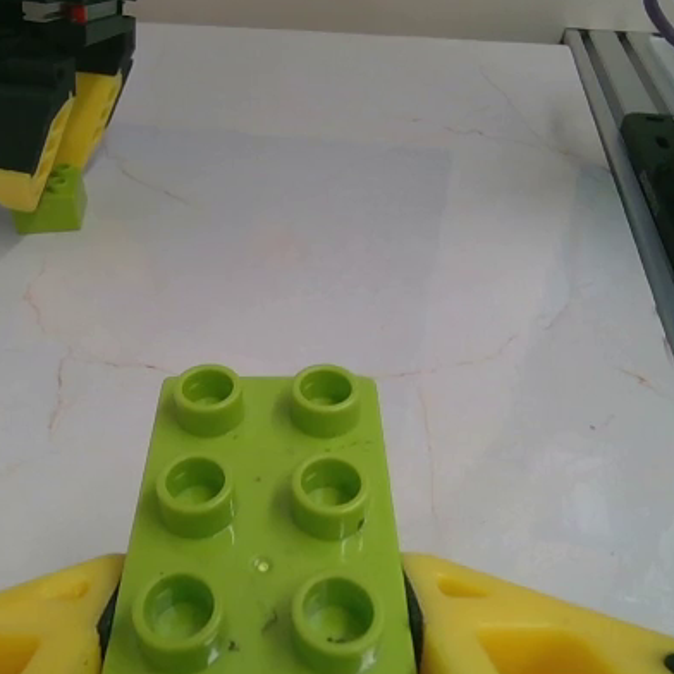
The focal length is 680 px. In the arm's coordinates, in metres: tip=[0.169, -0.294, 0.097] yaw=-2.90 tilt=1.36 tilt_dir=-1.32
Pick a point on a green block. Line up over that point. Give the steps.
Green block: at (262, 623)
Spot straight below the gripper: (265, 589)
Error right in the image ~ 0.000 m
Error up in the image ~ -0.016 m
Image right, in the arm's axes = (cos(yaw), sin(yaw)) = (cos(-2.90), sin(-2.90)) = (-0.971, -0.239)
Image up, in the arm's axes = (-sin(yaw), cos(yaw)) = (0.239, -0.971)
Move = error right * image right + error up * image up = 0.000 * (-0.971, -0.239) + (-0.016) * (0.239, -0.971) = (-0.004, 0.016) m
Goal = tip + move = (0.169, -0.294) + (-0.004, 0.016) = (0.165, -0.278) m
Length of the move = sqrt((-0.004)**2 + 0.016**2) = 0.016 m
Lined up to begin with (within 0.02 m)? 0.016 < 0.02, so yes
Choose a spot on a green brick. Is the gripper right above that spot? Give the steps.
Green brick: at (64, 202)
Spot straight below the gripper: (265, 589)
Error right in the image ~ -0.097 m
Error up in the image ~ 0.246 m
Image right, in the arm's axes = (cos(yaw), sin(yaw)) = (cos(-2.90), sin(-2.90)) = (-0.971, -0.239)
Image up, in the arm's axes = (-sin(yaw), cos(yaw)) = (0.239, -0.971)
Move = error right * image right + error up * image up = -0.097 * (-0.971, -0.239) + 0.246 * (0.239, -0.971) = (0.153, -0.216) m
Goal = tip + move = (0.169, -0.294) + (0.153, -0.216) = (0.322, -0.510) m
Length of the move = sqrt(0.153**2 + (-0.216)**2) = 0.265 m
Lined up (within 0.02 m)? 0.265 >= 0.02, so no
